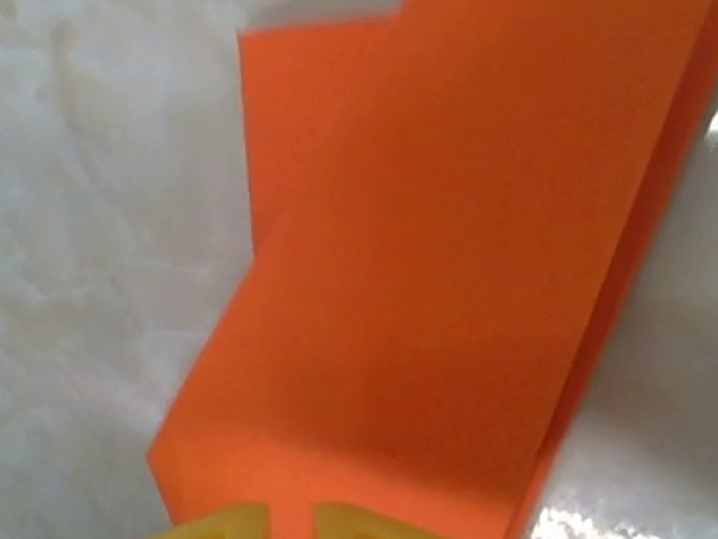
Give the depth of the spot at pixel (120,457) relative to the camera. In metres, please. 0.169 m.
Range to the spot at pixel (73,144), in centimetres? Estimated at 15.5 cm.
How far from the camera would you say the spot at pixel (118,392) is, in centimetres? Depth: 16.4 cm.
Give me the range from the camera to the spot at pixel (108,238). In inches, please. It's about 6.1 in away.
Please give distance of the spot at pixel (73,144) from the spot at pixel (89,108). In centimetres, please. About 0.9 cm apart.
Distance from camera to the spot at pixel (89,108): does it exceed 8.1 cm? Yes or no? Yes.
